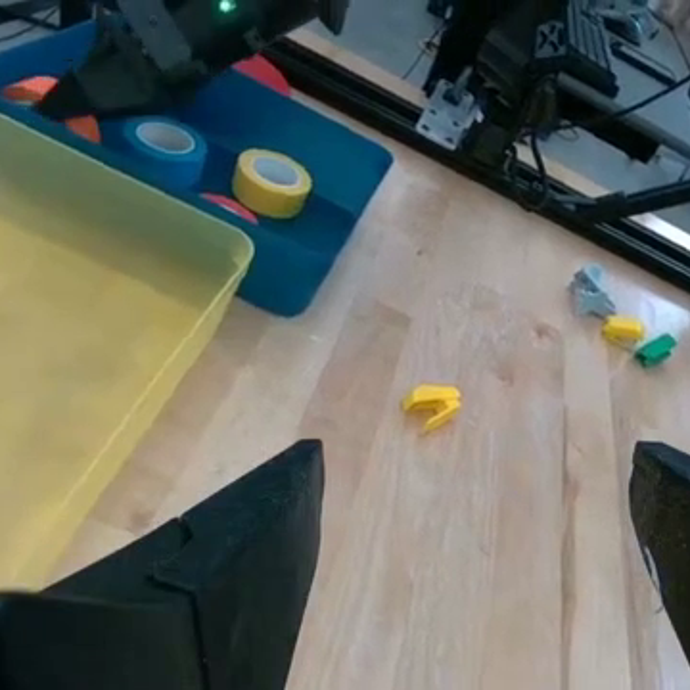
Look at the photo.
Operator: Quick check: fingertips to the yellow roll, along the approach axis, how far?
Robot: 41.3 centimeters
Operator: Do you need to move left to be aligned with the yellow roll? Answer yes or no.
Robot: Yes
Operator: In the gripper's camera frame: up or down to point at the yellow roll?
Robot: Up
